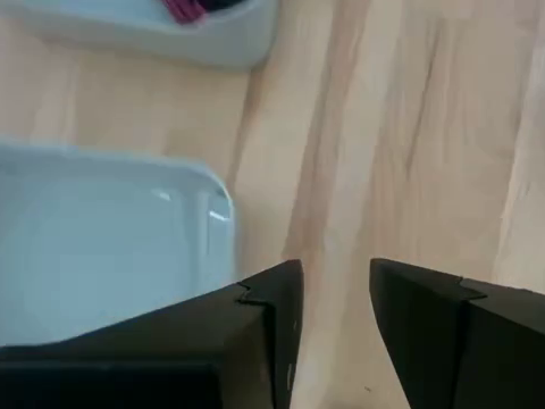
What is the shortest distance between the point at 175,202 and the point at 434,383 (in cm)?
21.5

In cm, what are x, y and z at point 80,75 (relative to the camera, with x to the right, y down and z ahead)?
(-13.4, -9.0, 26.7)

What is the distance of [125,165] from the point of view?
0.856ft

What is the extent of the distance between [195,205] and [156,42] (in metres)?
0.105

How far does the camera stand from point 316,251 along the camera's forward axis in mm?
249

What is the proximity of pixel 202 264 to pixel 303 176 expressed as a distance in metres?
0.091

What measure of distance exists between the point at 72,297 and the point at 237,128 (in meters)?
0.160

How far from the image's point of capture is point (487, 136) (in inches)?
9.71

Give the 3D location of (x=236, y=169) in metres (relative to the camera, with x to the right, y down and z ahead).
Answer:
(-0.024, -0.024, 0.256)

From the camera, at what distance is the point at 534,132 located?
245 millimetres

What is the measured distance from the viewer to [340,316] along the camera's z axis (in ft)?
0.802

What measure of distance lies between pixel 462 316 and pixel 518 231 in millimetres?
227

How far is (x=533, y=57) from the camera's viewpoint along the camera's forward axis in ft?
0.813

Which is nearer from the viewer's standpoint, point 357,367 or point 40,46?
point 357,367

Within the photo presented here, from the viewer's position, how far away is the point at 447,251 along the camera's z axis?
0.799ft

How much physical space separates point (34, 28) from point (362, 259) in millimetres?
270

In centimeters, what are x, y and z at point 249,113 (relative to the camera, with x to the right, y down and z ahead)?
(-1.6, -6.3, 25.8)

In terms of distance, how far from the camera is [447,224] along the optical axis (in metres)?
0.245

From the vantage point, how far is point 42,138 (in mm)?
266
